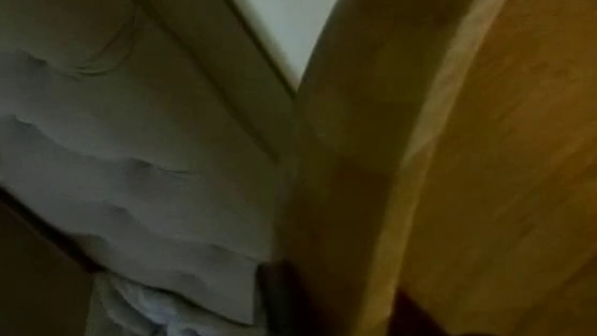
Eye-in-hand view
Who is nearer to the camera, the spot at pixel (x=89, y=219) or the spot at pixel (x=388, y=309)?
Looks like the spot at pixel (x=388, y=309).
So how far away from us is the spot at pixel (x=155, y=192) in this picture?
About 81.3 cm from the camera.
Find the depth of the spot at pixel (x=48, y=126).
76.8 cm, roughly.
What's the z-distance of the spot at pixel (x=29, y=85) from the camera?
Estimated at 71.5 cm.
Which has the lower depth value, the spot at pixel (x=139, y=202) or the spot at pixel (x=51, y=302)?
It looks like the spot at pixel (x=139, y=202) is nearer.
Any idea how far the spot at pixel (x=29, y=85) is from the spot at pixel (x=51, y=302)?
37.7 cm
